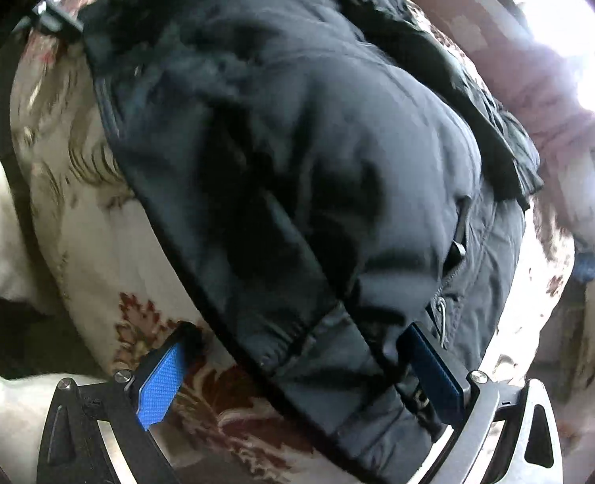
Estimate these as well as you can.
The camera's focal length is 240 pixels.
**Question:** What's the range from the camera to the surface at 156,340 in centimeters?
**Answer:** 10.5

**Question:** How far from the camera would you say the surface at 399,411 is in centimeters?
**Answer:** 9.1

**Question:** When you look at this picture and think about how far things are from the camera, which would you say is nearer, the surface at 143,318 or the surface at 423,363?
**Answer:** surface at 423,363

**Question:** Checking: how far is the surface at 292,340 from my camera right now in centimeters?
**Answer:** 8.1

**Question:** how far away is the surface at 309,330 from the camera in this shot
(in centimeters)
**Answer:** 8.1

